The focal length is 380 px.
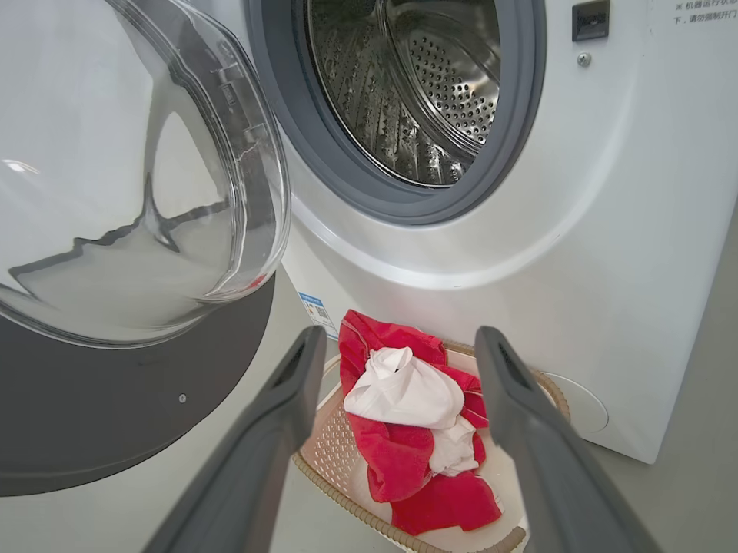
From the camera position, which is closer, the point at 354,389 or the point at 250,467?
the point at 250,467

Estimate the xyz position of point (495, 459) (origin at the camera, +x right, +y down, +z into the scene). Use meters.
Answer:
(0.174, 0.254, 0.494)

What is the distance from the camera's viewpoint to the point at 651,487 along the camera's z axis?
16.15 inches

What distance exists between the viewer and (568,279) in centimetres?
34.6

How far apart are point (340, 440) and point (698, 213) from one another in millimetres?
478

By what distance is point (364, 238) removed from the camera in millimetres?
542

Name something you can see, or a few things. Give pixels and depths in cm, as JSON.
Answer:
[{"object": "clothes", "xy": [405, 454], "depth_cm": 40.6}]

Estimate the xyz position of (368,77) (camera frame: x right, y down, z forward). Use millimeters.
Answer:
(-1, -376, 744)

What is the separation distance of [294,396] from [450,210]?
364 millimetres

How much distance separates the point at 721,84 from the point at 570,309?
0.210 meters

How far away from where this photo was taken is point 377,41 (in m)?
0.743

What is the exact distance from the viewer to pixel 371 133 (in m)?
0.720

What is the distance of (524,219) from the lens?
362 millimetres

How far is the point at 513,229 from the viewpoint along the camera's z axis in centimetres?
37.6

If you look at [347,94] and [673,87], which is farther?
[347,94]

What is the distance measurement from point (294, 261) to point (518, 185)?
0.433 m

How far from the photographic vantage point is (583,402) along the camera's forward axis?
42.1 cm

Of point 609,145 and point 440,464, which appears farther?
point 440,464
